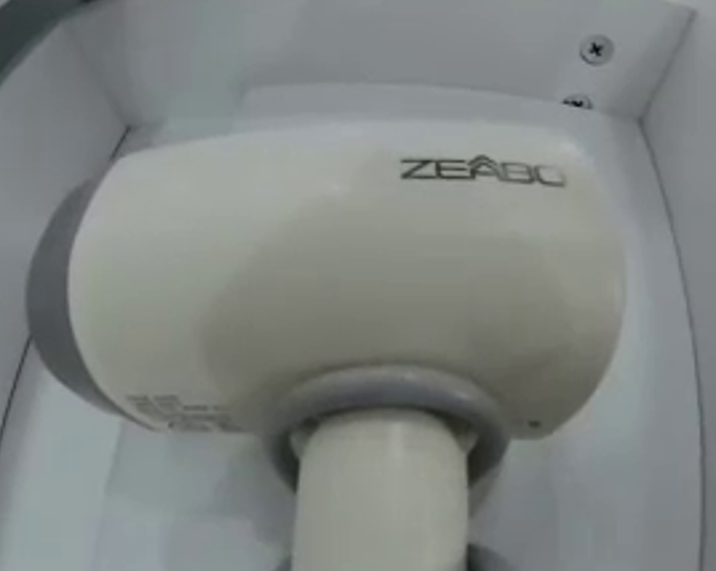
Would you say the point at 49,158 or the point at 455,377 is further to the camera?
the point at 49,158

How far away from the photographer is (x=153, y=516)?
10.7cm

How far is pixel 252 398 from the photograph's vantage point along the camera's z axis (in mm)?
83

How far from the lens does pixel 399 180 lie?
0.076m

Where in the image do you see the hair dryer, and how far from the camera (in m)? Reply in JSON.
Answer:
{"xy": [340, 289], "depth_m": 0.074}

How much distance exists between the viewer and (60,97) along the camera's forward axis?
19.0cm

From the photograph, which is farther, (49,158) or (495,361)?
(49,158)

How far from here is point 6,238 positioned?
0.161 meters

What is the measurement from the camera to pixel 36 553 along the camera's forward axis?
0.111 metres

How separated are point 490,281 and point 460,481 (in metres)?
0.041

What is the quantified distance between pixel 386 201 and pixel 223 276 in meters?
0.033

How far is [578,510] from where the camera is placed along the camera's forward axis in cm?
9.6

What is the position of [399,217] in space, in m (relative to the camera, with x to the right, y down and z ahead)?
(0.007, -0.012, 0.073)

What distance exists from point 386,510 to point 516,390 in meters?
0.037

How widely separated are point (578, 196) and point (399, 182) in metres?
0.034

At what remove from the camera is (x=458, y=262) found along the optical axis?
0.072 metres

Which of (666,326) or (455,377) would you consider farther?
(666,326)

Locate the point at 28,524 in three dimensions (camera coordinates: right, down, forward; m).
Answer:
(-0.141, 0.088, 0.118)
